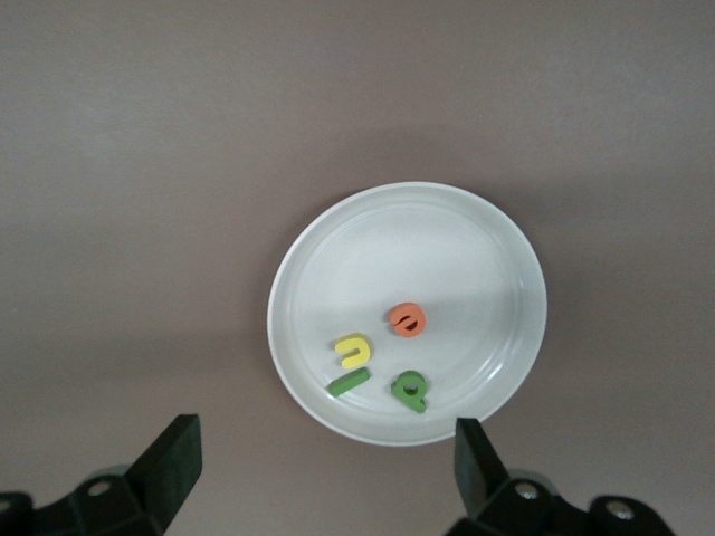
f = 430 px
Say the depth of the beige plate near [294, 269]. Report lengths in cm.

~29.7 cm

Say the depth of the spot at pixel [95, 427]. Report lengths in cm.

~34.0 cm

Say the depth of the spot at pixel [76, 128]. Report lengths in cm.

~28.5 cm

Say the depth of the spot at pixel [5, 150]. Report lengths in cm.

~28.6 cm

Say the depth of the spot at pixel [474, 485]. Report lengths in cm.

~12.2 cm

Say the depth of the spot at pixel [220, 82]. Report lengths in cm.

~28.3 cm

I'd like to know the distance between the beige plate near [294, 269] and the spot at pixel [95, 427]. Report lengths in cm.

~21.2 cm

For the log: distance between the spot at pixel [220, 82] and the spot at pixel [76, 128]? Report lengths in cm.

~10.2 cm

